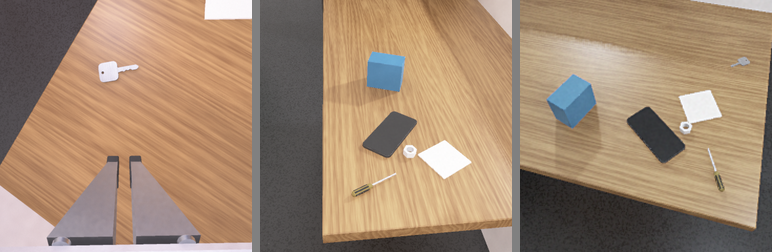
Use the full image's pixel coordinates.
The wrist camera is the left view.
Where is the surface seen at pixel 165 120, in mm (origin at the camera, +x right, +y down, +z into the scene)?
(53, -8, 273)

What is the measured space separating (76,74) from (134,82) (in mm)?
87

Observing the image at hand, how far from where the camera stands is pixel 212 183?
0.263 m

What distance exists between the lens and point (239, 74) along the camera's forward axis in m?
0.259

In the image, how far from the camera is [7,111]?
4.059 feet

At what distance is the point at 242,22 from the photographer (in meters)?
0.258

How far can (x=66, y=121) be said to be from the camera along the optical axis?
29.5cm

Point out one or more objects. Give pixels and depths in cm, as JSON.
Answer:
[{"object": "key", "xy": [112, 71], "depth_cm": 28.2}]

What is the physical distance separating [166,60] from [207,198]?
0.631ft

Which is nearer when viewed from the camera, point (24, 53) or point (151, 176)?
point (151, 176)

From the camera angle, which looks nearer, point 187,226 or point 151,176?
point 187,226

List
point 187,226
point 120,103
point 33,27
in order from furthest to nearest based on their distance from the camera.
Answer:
1. point 33,27
2. point 120,103
3. point 187,226

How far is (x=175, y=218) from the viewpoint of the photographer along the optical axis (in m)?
0.068

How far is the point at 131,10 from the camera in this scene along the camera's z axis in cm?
28.1

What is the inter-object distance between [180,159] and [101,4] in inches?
9.68

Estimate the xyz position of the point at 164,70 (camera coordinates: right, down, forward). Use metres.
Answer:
(0.052, -0.077, 0.274)

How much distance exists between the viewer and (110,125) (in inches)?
11.21

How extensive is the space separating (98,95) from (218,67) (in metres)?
0.167
